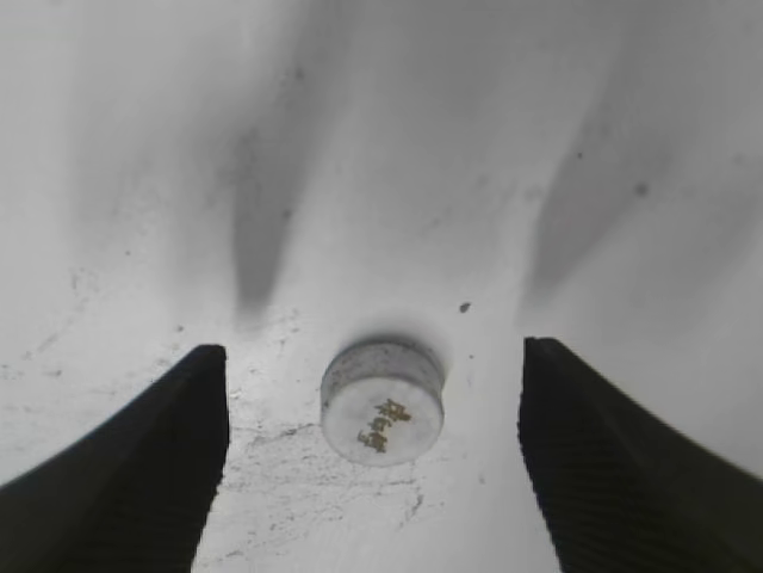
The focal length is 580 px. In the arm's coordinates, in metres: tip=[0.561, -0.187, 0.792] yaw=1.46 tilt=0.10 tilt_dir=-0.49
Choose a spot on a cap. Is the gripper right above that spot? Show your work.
Cap: pixel (382, 401)
Where the gripper would land: (379, 354)
Gap right in the image ≈ 0.001 m
Gap up in the image ≈ -0.009 m
Image right, in the arm's axes = (cos(yaw), sin(yaw)) = (cos(1.46), sin(1.46)) = (0.111, 0.994)
Image up, in the arm's axes = (-sin(yaw), cos(yaw)) = (-0.994, 0.111)
Move = gap right * image right + gap up * image up = 0.001 * (0.111, 0.994) + (-0.009) * (-0.994, 0.111) = (0.009, 0.000) m
New position = tip + move = (0.561, -0.187) + (0.009, 0.000) = (0.570, -0.187) m
Distance to move = sqrt(0.009^2 + 0.000^2) = 0.009 m
Lined up (within 0.02 m)? 0.009 < 0.02, so yes
